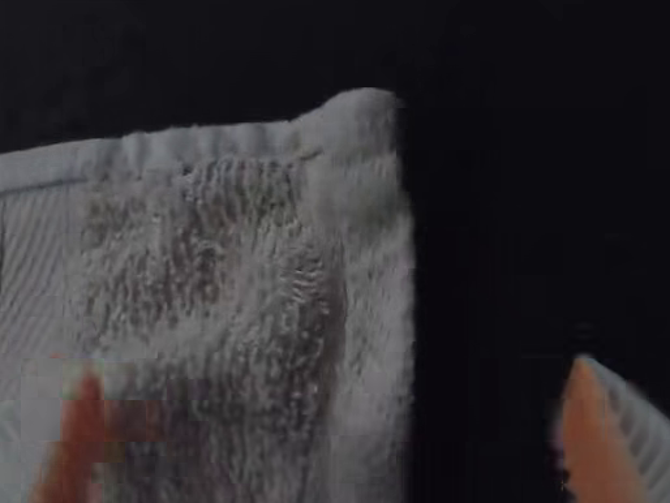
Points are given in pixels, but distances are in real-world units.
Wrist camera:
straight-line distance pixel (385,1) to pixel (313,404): 8.8 cm
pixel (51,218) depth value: 13.6 cm
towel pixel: (210,295)
